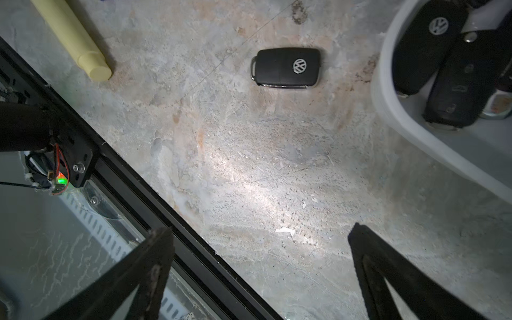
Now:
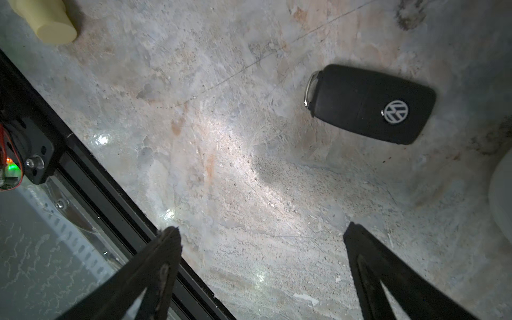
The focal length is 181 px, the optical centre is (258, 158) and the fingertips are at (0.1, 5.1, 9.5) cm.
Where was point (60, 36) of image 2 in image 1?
[102, 75]
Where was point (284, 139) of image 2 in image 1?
[245, 106]
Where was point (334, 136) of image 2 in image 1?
[275, 96]
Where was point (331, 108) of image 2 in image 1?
[265, 74]
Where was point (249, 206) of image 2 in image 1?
[231, 162]
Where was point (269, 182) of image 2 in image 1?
[241, 140]
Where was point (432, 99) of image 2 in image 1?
[318, 54]
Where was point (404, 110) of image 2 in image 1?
[304, 63]
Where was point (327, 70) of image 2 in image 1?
[258, 54]
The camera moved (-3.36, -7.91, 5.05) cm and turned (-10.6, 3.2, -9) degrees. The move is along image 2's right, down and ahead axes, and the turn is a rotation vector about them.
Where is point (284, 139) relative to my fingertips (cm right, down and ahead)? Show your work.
Match in image 1: (245, 106)
Lens distortion: small
Corrected for the turn = (245, 106) rotated by (10.6, -3.2, 9) degrees = (245, 65)
Parallax in y = 65 - 139 = -74 px
Pixels from centre = 65 - 158 = -93 px
Depth = (focal length * move down - pixels from centre * move ahead) / parallax = (181 * (-7.91) - (-93) * 5.05) / (-74) = (-1431.71 - (-469.65)) / (-74) = -962.06 / (-74) = 13.0 cm
Right of the camera = (x - centre x) * depth / focal length = (284 - 258) * 13.0 / 181 = 1.9 cm
Down from the camera = (y - centre y) * depth / focal length = (139 - 158) * 13.0 / 181 = -1.4 cm
Offset = (right, down, depth) - fingertips = (1.9, -1.4, 13.0) - (0.1, 5.1, 9.5) = (1.8, -6.5, 3.5) cm
Would the fingertips close on that exact spot? no
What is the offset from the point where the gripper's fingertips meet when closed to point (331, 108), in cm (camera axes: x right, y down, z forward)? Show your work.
Match in image 1: (265, 74)
Lens distortion: small, but non-square pixels can throw off triangulation
Estimated depth ~ 11.4 cm
Right of the camera ~ 4.6 cm
Down from the camera ~ -2.9 cm
Offset = (right, down, depth) - fingertips = (4.6, -2.9, 11.4) - (0.1, 5.1, 9.5) = (4.5, -8.0, 1.9) cm
Would the fingertips close on that exact spot? no
